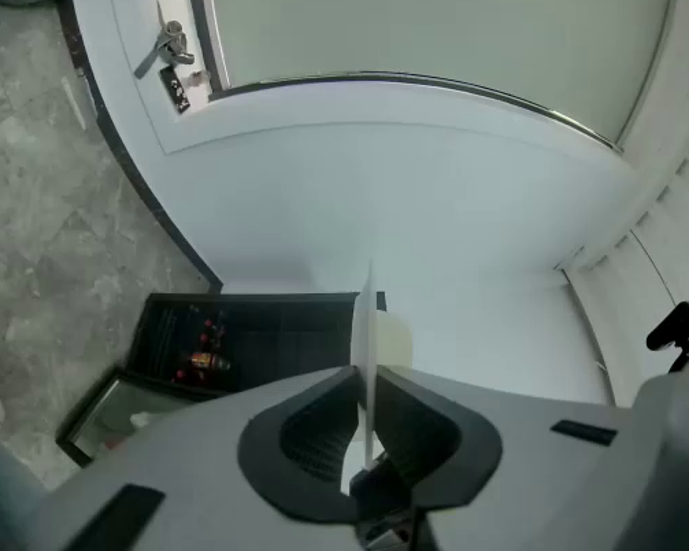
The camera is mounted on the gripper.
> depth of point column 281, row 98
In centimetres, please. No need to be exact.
44 cm
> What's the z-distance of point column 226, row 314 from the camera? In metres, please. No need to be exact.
0.78 m
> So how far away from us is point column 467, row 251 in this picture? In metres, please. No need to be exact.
0.98 m
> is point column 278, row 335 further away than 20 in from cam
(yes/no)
yes
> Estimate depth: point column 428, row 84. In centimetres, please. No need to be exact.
42 cm
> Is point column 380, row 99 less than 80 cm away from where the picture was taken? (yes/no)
yes
